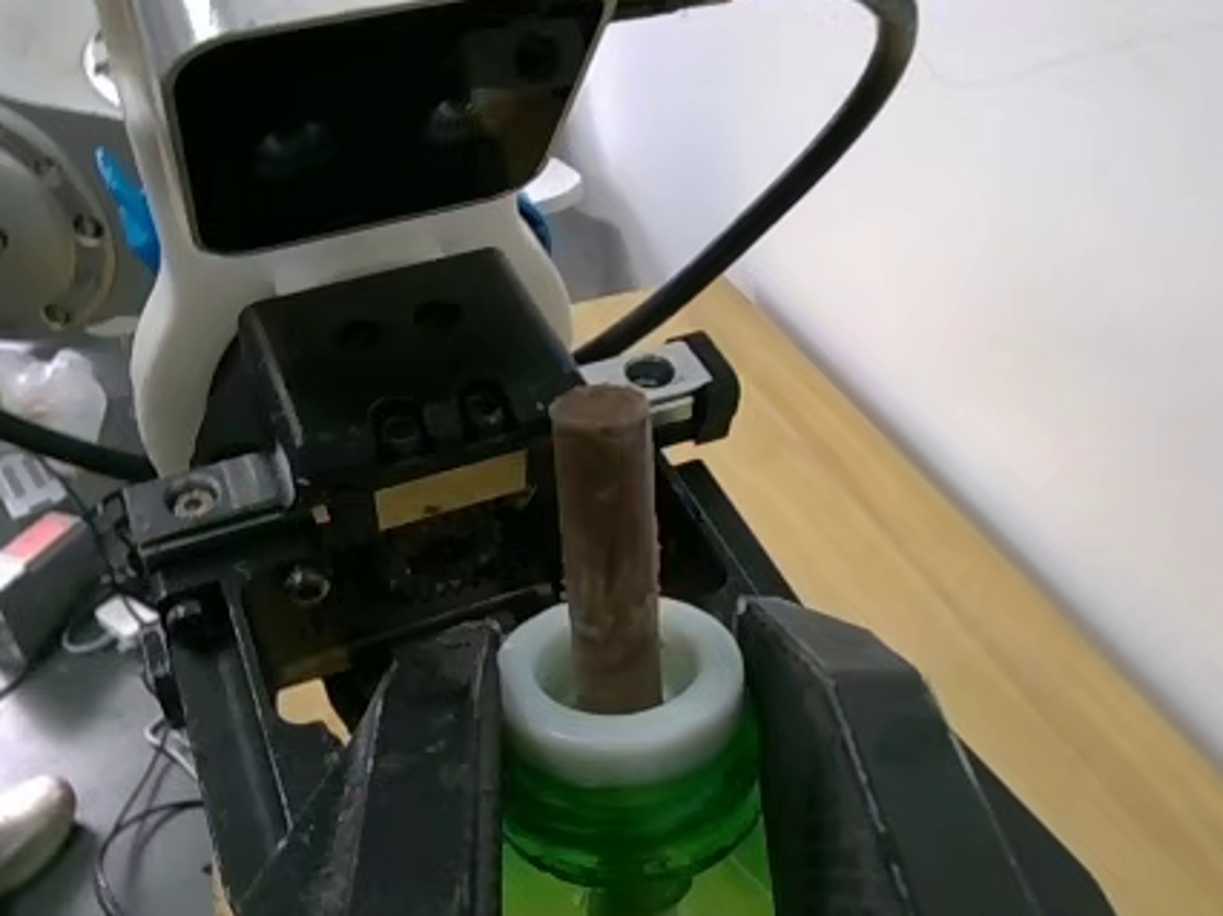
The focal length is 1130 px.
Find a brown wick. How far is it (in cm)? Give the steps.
Position in the image: (607, 538)
Endpoints: (599, 385), (619, 714)
Size in the image = √((619 - 599)² + (714 - 385)²) = 330 px
Real size ≈ 2.8 cm
Distance = focal length × real size / size in the image = 1130 × 2.8 / 330 = 9.6 cm
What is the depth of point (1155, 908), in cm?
31.2
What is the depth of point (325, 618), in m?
0.141
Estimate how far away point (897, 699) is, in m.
0.076
